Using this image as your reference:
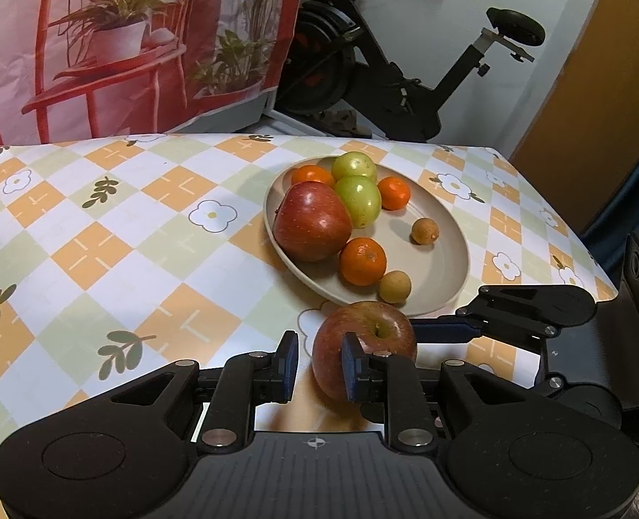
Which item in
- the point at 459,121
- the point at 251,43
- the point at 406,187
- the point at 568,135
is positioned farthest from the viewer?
the point at 459,121

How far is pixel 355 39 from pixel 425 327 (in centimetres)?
119.8

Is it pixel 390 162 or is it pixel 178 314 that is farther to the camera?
pixel 390 162

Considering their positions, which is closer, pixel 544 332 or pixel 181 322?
pixel 544 332

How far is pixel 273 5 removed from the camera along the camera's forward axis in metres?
0.85

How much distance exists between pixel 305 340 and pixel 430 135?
119.1 centimetres

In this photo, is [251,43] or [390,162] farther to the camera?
[251,43]

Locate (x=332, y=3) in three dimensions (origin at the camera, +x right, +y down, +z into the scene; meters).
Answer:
(0.050, -0.962, 0.977)

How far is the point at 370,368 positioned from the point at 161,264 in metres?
0.19

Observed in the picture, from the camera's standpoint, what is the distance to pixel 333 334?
179 mm

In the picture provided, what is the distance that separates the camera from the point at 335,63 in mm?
1120

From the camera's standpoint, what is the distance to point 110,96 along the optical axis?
0.58 metres

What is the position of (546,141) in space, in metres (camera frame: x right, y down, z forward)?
(0.609, -0.317, 0.700)

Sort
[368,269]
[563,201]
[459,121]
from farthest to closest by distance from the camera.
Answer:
[459,121]
[563,201]
[368,269]

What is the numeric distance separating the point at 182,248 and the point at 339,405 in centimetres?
17.0

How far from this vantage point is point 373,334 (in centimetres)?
18.2

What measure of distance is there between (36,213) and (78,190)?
0.05 m

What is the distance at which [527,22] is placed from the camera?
65.3 cm

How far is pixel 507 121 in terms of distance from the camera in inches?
46.81

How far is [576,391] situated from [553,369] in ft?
0.06

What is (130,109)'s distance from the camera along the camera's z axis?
660 mm

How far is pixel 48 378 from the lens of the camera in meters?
0.15

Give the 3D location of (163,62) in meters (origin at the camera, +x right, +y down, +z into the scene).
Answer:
(-0.388, -0.495, 0.660)
